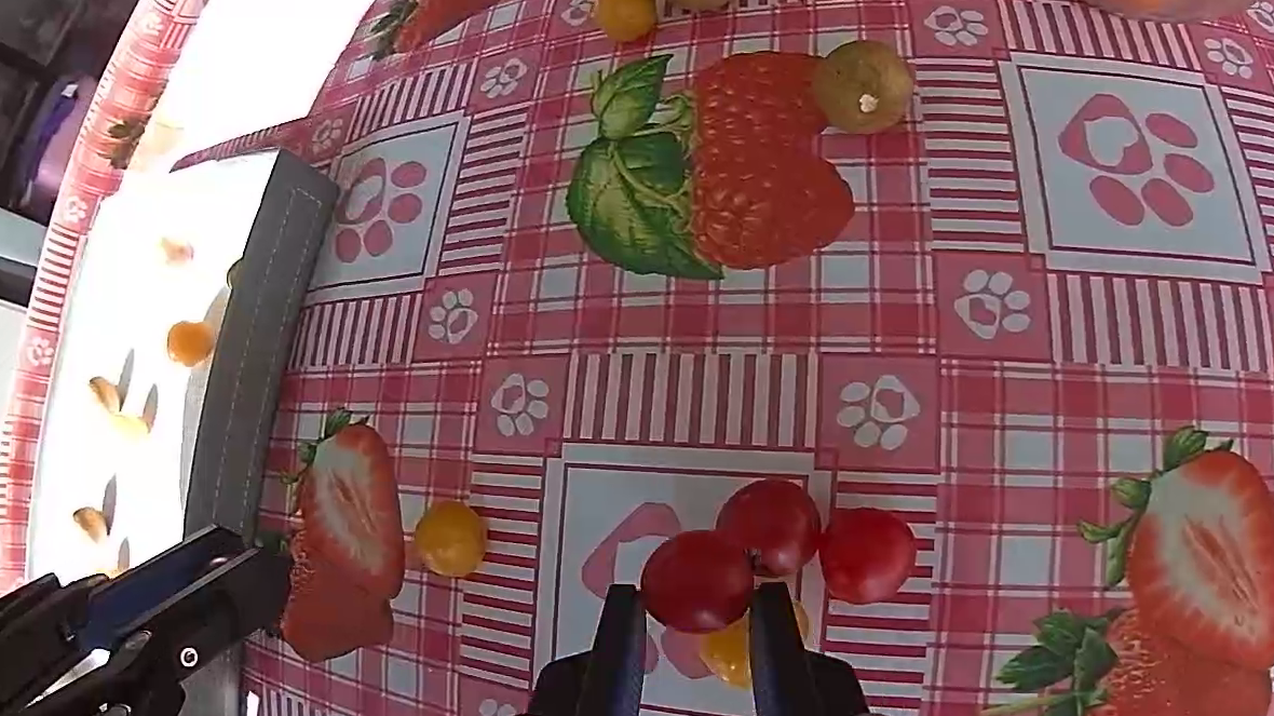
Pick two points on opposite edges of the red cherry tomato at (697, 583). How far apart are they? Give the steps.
Physical span ≈ 1.9 cm
Edges: (674, 537), (720, 629)
Apparent span = √((720 − 674)² + (629 − 537)²) = 103 px
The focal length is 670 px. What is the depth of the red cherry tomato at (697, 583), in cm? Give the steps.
Distance = focal length × physical span ÷ apparent span = 670 × 1.9 ÷ 103 = 12.4 cm
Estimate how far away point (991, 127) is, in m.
0.16
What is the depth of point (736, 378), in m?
0.17
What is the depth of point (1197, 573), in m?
0.12
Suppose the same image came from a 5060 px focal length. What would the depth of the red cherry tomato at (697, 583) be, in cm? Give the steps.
Distance = focal length × physical span ÷ apparent span = 5060 × 1.9 ÷ 103 = 93.3 cm
